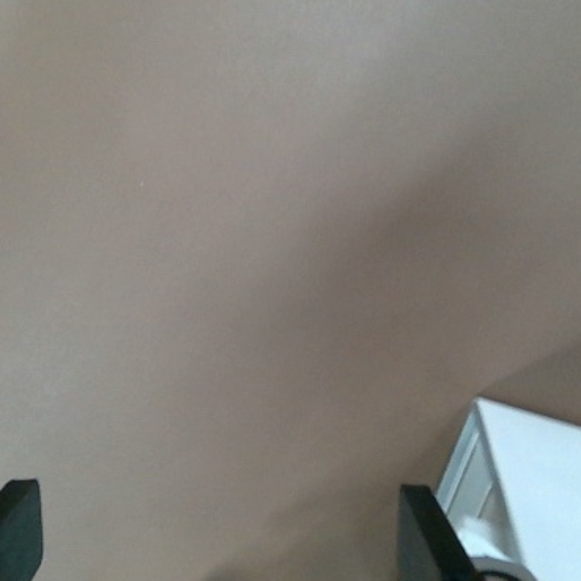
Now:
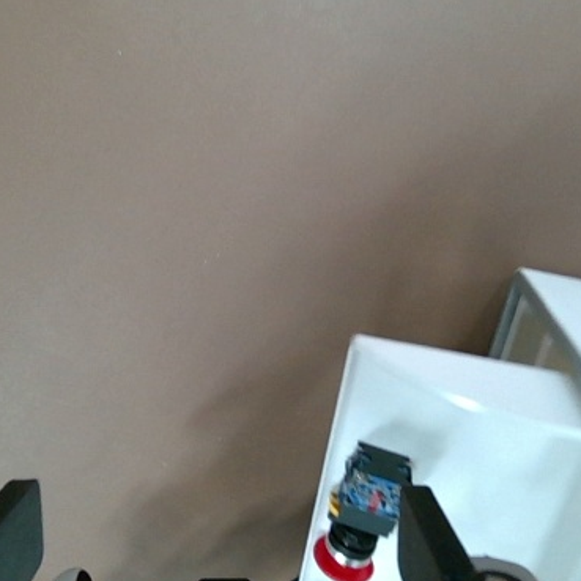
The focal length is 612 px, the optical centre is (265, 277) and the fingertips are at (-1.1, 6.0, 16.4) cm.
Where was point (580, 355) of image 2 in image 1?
[506, 503]
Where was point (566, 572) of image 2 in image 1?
out of view
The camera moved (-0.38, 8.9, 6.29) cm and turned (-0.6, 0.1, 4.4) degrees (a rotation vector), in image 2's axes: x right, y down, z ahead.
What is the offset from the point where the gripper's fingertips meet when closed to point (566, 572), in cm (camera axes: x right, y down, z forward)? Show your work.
In image 1: out of view, so can't triangulate
Estimated depth ≈ 33.3 cm
Right of the camera ≈ 16.6 cm
Down from the camera ≈ 16.2 cm
Offset = (right, down, depth) − fingertips = (16.6, 16.2, 33.3) − (-1.1, 6.0, 16.4) = (17.7, 10.2, 16.9) cm
Between the fingers? no
